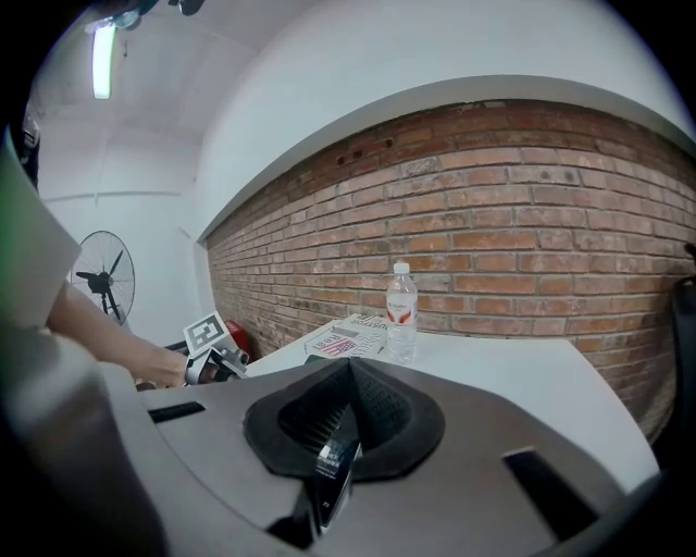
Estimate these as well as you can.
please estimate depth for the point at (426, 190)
0.421 meters.

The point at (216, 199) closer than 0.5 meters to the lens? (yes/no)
No.

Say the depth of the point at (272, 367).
0.360 meters.

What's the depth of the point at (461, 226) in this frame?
0.385 meters.

